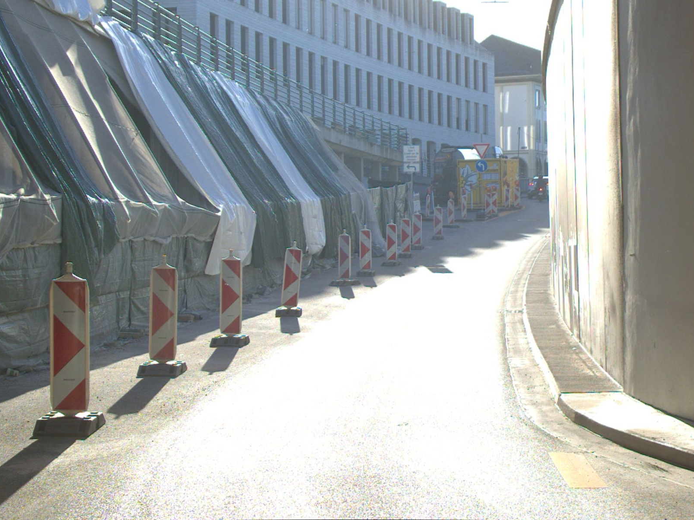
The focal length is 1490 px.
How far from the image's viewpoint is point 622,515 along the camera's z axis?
839 centimetres

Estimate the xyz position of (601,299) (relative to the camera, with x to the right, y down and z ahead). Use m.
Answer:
(3.03, 0.46, 17.73)

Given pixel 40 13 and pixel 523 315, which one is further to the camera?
pixel 523 315

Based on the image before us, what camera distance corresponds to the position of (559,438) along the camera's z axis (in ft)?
37.9

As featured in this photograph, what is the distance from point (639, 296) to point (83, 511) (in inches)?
256

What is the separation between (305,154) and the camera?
42.1 metres

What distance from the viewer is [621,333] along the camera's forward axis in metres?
14.9

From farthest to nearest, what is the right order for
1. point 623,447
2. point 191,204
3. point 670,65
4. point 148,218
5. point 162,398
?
point 191,204
point 148,218
point 162,398
point 670,65
point 623,447

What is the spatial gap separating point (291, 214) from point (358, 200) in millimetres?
11168

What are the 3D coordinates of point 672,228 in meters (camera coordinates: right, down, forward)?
(2.62, -0.26, 11.99)

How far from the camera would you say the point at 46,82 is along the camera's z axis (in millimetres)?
20373

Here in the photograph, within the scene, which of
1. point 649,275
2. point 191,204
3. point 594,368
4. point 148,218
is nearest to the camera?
point 649,275

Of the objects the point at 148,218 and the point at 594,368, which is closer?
the point at 594,368

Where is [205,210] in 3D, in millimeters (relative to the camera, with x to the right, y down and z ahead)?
(-2421, -835, 25446)

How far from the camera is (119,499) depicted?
8857mm

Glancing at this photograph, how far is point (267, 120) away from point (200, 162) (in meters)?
11.4

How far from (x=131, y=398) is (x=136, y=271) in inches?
299

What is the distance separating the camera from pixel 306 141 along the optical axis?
44.3m

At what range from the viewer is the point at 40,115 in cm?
1904

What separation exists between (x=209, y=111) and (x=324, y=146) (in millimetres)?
14850

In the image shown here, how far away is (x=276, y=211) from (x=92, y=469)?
22.2m

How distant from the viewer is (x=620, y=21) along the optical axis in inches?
563

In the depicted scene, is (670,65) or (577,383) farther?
(577,383)
